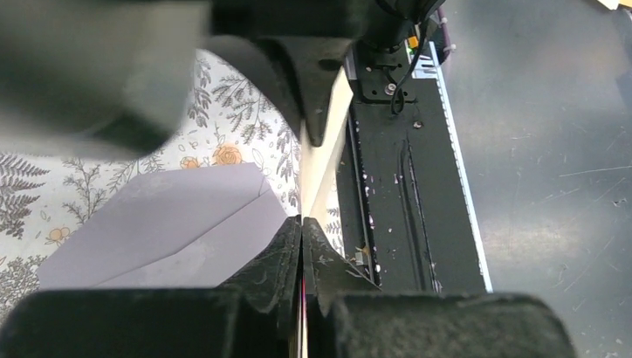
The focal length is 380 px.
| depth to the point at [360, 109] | 44.5 cm. |
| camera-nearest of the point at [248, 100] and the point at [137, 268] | The point at [137, 268]. |
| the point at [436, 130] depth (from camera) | 45.7 cm. |
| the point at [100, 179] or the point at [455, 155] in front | The point at [100, 179]. |
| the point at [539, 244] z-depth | 44.0 cm. |
